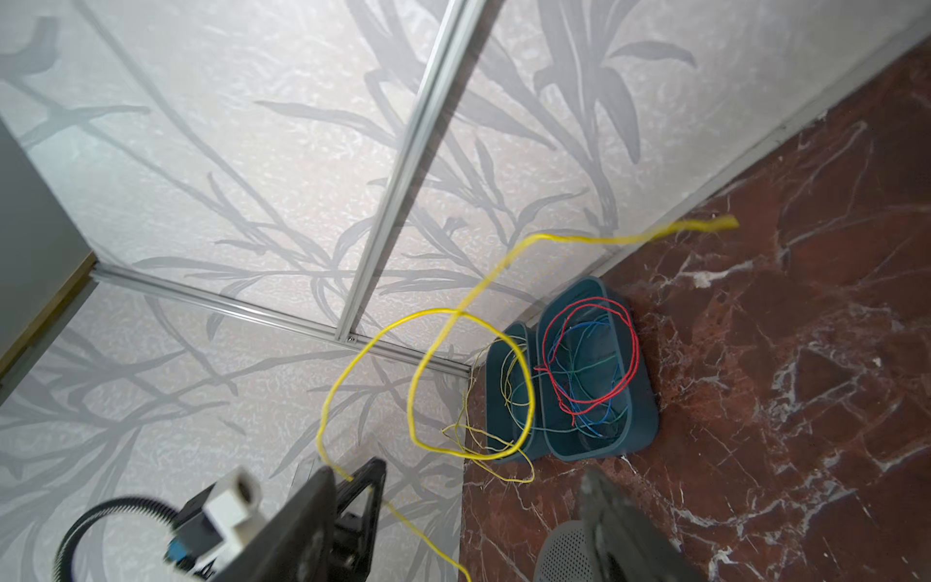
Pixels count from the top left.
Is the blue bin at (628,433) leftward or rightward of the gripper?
right
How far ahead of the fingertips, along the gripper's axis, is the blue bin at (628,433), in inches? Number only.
8.2
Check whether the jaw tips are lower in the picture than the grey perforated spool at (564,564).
no
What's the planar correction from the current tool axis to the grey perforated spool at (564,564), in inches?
right 5.5, down 14.8
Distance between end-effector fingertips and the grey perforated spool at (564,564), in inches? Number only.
17.0
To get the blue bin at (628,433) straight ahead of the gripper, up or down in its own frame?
down
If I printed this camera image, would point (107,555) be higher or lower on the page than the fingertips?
lower
